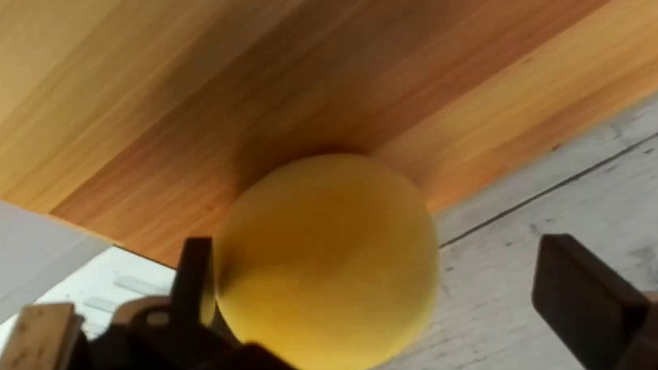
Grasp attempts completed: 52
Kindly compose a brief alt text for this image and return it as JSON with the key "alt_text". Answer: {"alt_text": "Close view of a rounded yellow object between dark gripper fingers, beside banded wood and a pale, marked surface."}
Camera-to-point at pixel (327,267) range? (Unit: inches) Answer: 5.9 inches from the camera.
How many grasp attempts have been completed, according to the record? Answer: 52 grasp attempts
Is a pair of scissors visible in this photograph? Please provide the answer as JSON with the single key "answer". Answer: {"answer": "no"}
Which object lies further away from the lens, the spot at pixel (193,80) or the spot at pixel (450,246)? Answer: The spot at pixel (450,246) is further.
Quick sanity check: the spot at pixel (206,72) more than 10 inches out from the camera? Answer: no
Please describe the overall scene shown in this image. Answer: A rounded yellow object sits near the centre of the view, against a wooden surface with diagonal bands of light and reddish-brown grain. A pale, weathered-looking surface with dark marks and a dark line lies to the right. Dark gripper parts intrude at the lower left and right edges.
